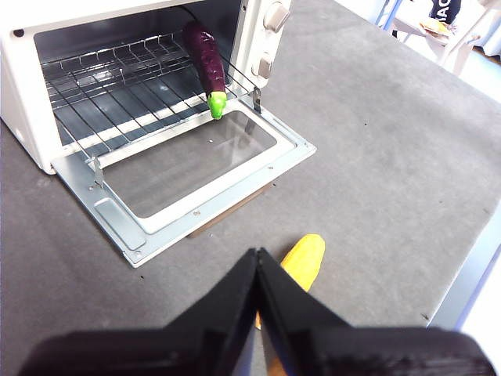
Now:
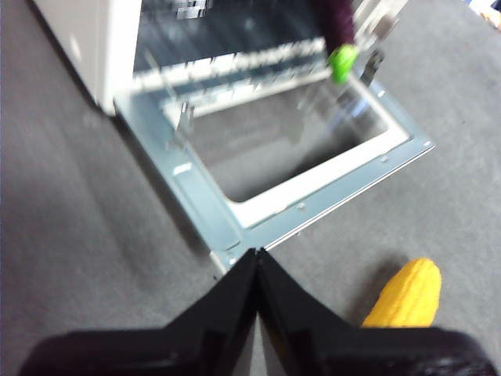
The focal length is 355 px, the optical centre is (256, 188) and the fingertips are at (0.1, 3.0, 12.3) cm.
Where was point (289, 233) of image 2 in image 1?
[186, 232]
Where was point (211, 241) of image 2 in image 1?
[123, 246]
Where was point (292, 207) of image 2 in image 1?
[189, 213]
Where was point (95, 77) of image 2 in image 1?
[34, 152]
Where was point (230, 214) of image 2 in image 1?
[139, 226]
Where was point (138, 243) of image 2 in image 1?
[82, 261]
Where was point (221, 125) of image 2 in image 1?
[145, 166]
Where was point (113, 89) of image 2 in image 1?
[49, 157]
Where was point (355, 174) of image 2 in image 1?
[245, 182]
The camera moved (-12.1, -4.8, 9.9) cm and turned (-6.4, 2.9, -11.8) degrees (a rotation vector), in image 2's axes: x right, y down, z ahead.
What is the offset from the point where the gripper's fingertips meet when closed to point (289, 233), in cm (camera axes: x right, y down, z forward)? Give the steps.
Match in image 1: (186, 232)
Lens distortion: small
Corrected for the turn = (186, 232) rotated by (6.4, -2.9, 11.8) degrees = (164, 176)
Disparity in x = 164 − 289 = -125 px
Pixels from centre = 164 − 256 = -92 px
Depth = (focal length × move right − pixels from centre × move ahead) ÷ disparity = (355 × (-12.1) − (-92) × 9.9) ÷ (-125) = (-4295.5 − (-910.8)) ÷ (-125) = -3384.7 ÷ (-125) = 27.1 cm
Right of the camera = (x − centre x) × depth ÷ focal length = (289 − 256) × 27.1 ÷ 355 = 2.5 cm
Down from the camera = (y − centre y) × depth ÷ focal length = (233 − 188) × 27.1 ÷ 355 = 3.4 cm
Offset = (right, down, depth) − fingertips = (2.5, 3.4, 27.1) − (0.1, 3.0, 12.3) = (2.4, 0.4, 14.8) cm
Between the fingers? no
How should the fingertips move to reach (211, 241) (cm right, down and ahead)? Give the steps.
Match in image 1: (123, 246)
Lens distortion: small
Corrected for the turn = (123, 246) rotated by (6.4, -2.9, 11.8) degrees = (98, 176)
Disparity in x = 98 − 211 = -113 px
Pixels from centre = 98 − 256 = -158 px
Depth = (focal length × move right − pixels from centre × move ahead) ÷ disparity = (355 × (-12.1) − (-158) × 9.9) ÷ (-113) = (-4295.5 − (-1564.2)) ÷ (-113) = -2731.3 ÷ (-113) = 24.2 cm
Right of the camera = (x − centre x) × depth ÷ focal length = (211 − 256) × 24.2 ÷ 355 = -3.1 cm
Down from the camera = (y − centre y) × depth ÷ focal length = (241 − 188) × 24.2 ÷ 355 = 3.6 cm
Offset = (right, down, depth) − fingertips = (-3.1, 3.6, 24.2) − (0.1, 3.0, 12.3) = (-3.2, 0.6, 11.9) cm
Between the fingers? no
